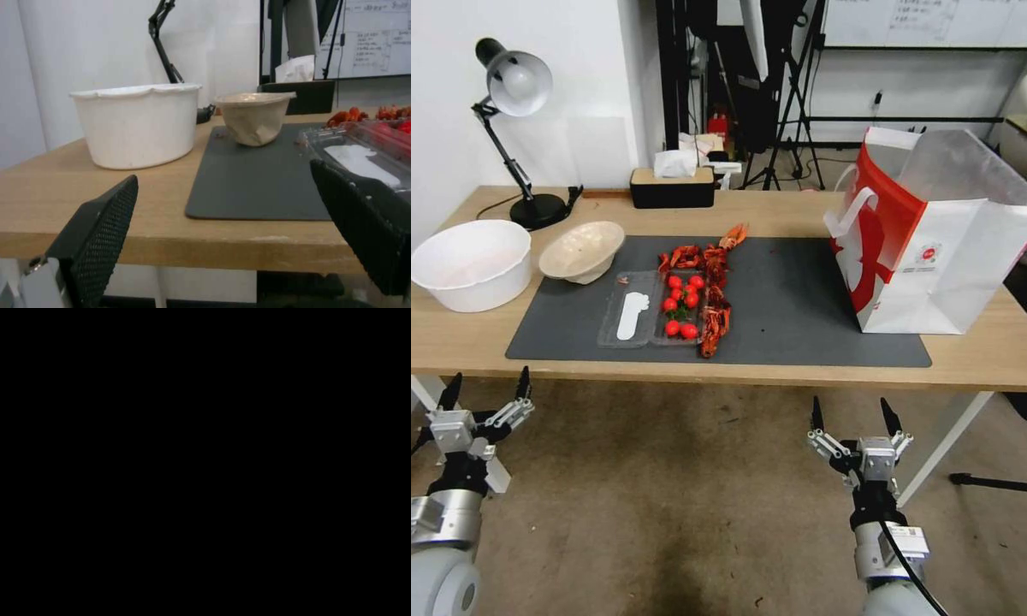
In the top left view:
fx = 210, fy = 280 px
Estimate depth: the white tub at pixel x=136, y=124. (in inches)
11.8 in
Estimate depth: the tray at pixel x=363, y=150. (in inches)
12.1 in
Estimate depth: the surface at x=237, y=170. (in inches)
11.7 in
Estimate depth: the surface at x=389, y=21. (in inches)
85.9 in
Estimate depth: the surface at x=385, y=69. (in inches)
90.1 in
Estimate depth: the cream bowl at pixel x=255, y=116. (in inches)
13.4 in
